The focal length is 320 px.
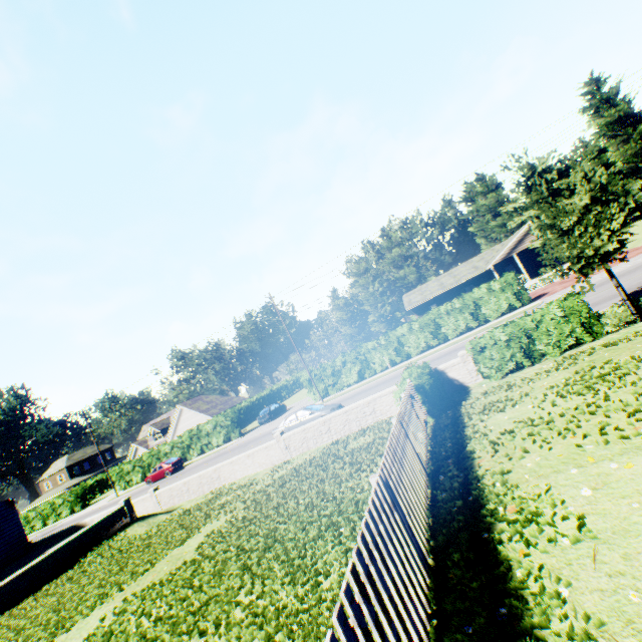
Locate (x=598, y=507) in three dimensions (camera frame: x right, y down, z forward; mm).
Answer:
(2965, 1989, 3432)

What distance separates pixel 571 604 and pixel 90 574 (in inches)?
590

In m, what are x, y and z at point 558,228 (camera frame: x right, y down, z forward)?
(8.49, -3.32, 11.49)

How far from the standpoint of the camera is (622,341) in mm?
9375

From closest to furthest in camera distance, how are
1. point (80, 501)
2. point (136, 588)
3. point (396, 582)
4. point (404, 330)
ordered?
point (396, 582), point (136, 588), point (404, 330), point (80, 501)

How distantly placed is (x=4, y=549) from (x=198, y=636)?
25121 millimetres

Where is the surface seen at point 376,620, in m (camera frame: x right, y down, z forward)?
(0.40, 2.15, 2.30)

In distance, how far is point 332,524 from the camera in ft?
19.8

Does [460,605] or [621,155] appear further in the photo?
[621,155]

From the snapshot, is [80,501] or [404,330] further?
[80,501]

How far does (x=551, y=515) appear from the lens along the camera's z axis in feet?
11.8

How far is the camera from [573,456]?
14.4 ft

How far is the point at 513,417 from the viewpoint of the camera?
22.5 ft

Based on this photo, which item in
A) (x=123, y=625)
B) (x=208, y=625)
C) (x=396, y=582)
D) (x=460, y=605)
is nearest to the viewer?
(x=396, y=582)

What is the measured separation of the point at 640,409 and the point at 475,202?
87.8m

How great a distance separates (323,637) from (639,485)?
382 centimetres

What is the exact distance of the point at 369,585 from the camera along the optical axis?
2.45 metres

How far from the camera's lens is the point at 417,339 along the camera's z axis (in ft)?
102

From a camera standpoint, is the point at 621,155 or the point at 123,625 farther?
the point at 621,155

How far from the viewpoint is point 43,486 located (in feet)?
228

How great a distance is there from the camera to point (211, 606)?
5.02 m

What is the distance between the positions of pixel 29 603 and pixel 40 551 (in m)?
9.14

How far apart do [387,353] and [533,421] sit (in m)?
24.6
